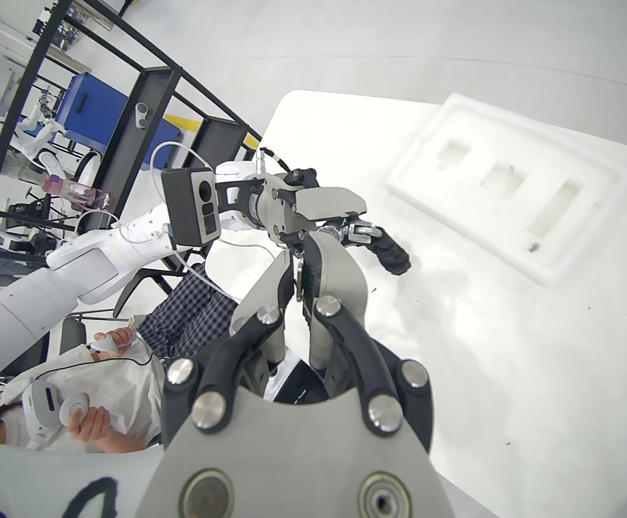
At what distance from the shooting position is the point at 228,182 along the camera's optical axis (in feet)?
0.898

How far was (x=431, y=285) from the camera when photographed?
0.415 metres

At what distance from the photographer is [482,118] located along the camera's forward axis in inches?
15.18

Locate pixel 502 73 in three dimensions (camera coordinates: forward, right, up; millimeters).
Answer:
(946, 889, 791)

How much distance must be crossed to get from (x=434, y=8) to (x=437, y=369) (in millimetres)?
1793

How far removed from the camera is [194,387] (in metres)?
0.065

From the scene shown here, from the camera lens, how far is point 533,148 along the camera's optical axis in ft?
1.129

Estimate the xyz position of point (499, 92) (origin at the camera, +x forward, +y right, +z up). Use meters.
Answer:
(0.941, 0.855, 0.688)

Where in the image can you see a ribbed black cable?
(392, 252)

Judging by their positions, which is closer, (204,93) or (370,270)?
(370,270)

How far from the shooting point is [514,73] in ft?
3.022

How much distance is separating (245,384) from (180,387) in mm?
18

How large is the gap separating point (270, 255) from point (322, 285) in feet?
1.687

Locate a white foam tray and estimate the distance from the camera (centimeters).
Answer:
(529,142), 34.7 centimeters

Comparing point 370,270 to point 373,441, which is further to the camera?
point 370,270

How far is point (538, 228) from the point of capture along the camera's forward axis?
0.329 metres

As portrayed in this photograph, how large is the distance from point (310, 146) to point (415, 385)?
2.023 feet

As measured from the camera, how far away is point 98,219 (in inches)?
35.05

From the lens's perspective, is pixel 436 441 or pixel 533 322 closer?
pixel 533 322
